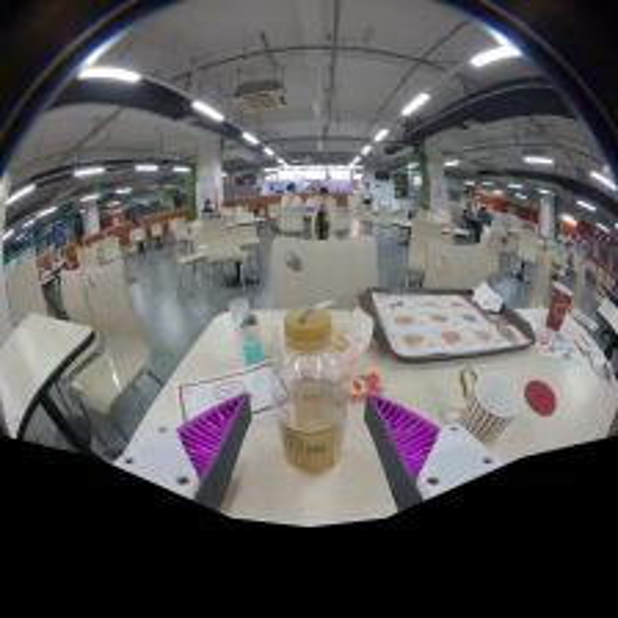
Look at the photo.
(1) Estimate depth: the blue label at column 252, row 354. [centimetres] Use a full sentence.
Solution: The depth of the blue label at column 252, row 354 is 37.4cm.
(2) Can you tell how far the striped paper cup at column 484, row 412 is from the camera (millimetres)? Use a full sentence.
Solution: The striped paper cup at column 484, row 412 is at a depth of 196mm.
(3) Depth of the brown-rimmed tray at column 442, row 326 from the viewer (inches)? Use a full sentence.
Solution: From where the picture was taken, the brown-rimmed tray at column 442, row 326 is about 17.7in away.
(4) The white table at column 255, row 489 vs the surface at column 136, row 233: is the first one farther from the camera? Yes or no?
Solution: No
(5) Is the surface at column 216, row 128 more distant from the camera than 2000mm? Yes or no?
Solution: Yes
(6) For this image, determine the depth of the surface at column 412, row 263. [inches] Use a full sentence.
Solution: The surface at column 412, row 263 appears at a camera distance of 66.7in.
